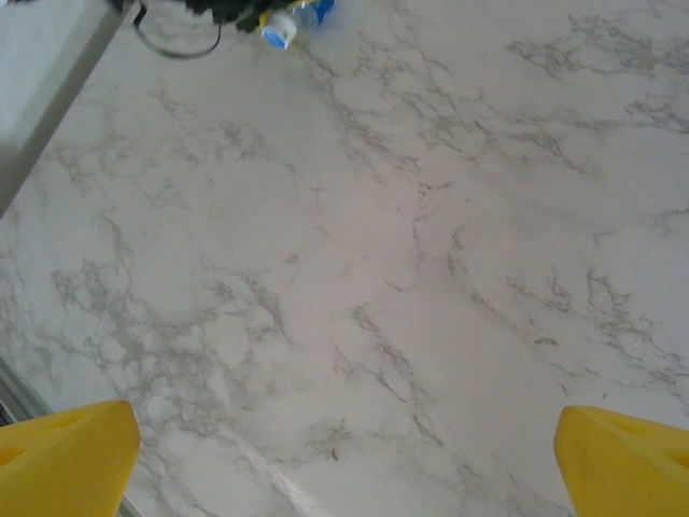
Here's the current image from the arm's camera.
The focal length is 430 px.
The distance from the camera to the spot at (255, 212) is 0.43 meters.
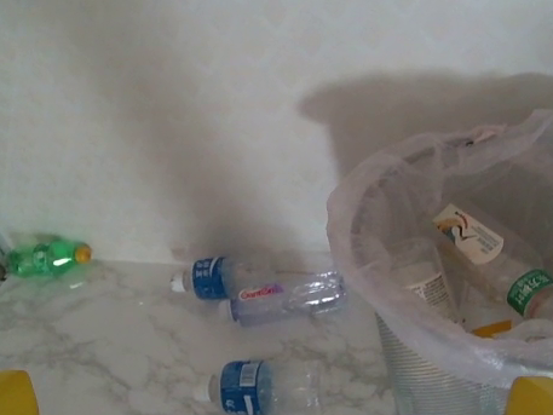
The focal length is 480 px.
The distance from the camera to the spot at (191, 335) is 0.70 meters.
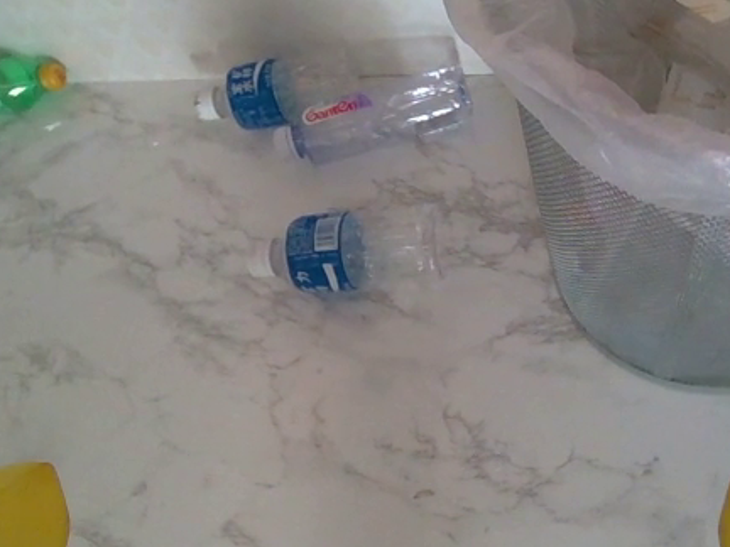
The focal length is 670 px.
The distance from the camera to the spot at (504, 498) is 0.45 meters.
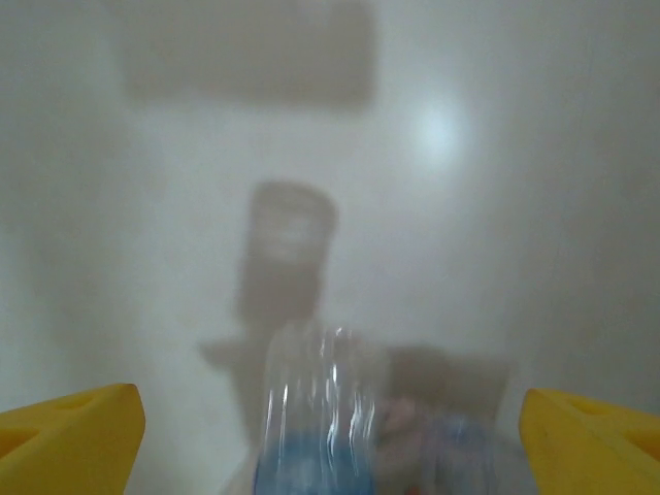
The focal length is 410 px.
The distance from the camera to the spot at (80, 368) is 0.46 meters.
